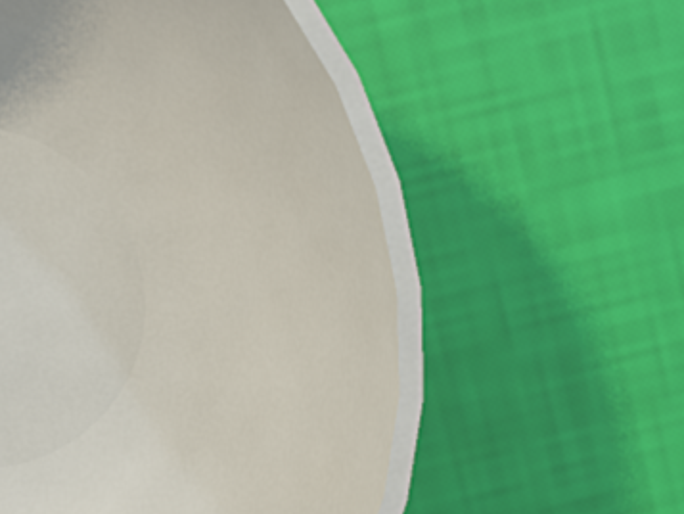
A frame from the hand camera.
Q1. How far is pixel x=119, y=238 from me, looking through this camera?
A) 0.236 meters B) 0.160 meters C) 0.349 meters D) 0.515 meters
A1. B

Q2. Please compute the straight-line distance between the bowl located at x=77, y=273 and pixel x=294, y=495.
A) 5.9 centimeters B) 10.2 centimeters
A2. A

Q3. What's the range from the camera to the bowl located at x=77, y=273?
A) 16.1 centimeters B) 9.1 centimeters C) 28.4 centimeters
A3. A

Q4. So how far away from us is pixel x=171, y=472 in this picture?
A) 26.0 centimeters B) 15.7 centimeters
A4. B

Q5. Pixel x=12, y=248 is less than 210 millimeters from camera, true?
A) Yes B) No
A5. A

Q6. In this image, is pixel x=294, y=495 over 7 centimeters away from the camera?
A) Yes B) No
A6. A

